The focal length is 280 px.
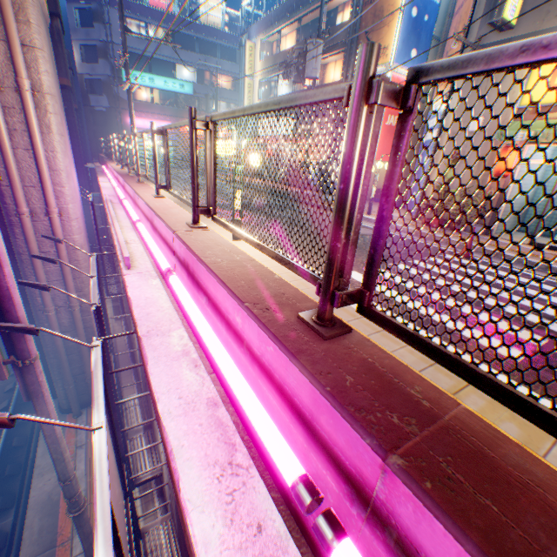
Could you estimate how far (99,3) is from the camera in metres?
27.8

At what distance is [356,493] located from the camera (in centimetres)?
106

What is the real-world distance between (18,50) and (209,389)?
7.69 m

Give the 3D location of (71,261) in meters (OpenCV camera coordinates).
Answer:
(-5.54, -0.45, 7.46)

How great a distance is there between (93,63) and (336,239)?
41976 millimetres

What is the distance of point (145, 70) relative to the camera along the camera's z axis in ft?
105

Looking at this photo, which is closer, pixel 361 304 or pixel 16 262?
pixel 361 304

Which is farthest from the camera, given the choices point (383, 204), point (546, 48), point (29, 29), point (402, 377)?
point (29, 29)

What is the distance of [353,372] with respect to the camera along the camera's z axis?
1.27 meters

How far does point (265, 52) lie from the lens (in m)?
25.0

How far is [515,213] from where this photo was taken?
3.13 feet

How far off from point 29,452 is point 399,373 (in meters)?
12.6

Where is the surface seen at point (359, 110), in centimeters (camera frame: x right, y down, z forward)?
(34, -70, 116)

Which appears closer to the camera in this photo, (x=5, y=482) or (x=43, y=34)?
(x=43, y=34)

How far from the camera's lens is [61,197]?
6.85 m

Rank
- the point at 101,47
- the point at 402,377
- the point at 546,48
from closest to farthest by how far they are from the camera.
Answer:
the point at 546,48
the point at 402,377
the point at 101,47

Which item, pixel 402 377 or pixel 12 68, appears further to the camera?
pixel 12 68

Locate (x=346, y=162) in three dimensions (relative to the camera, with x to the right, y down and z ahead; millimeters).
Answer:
(306, -520, 1247)

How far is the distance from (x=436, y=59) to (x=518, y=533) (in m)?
21.7

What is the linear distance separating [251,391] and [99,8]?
1663 inches

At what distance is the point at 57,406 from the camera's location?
9.09 m

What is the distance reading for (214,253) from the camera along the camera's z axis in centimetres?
263

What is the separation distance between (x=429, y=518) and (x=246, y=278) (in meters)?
1.67
